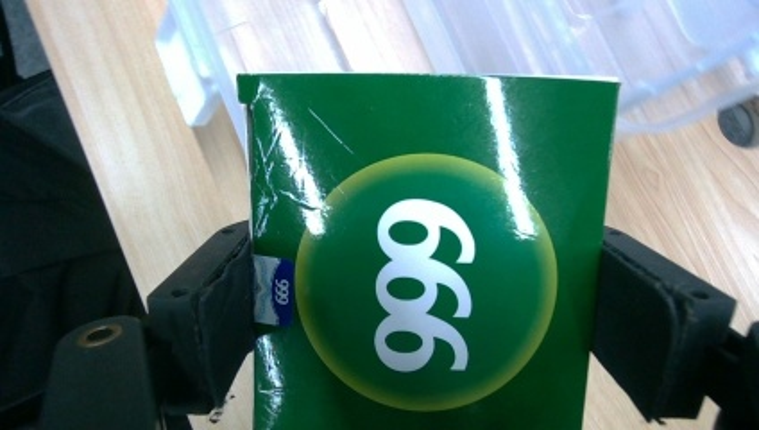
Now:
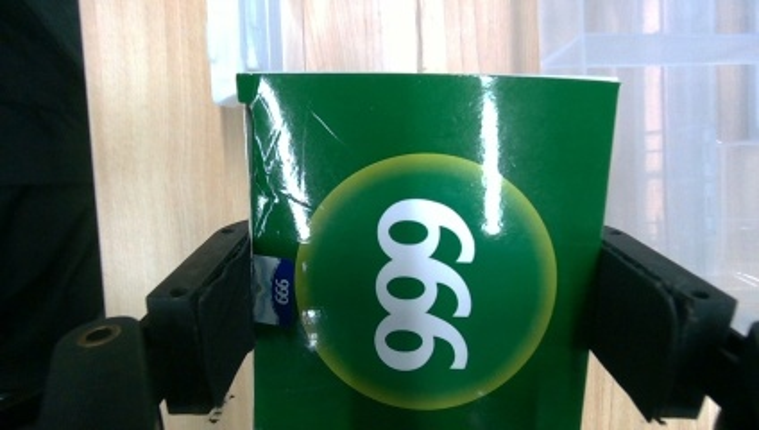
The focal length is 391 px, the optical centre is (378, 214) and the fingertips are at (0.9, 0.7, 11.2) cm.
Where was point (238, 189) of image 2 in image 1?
[236, 193]
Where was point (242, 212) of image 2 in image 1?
[242, 213]
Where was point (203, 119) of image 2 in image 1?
[181, 141]
